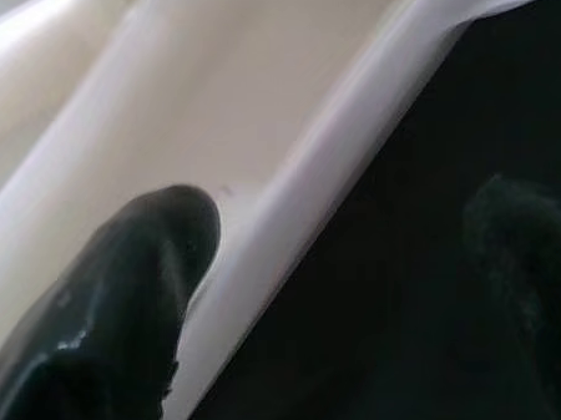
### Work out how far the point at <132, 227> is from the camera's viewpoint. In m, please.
Roughly 0.075 metres.

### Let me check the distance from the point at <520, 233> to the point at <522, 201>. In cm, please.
Just about 0.5 centimetres.

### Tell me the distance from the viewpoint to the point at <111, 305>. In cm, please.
6.2 centimetres, roughly.

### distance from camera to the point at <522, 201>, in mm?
It's roughly 80 millimetres from the lens.

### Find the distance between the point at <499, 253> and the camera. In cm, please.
It's 8.7 centimetres away.

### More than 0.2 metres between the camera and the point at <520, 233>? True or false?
false

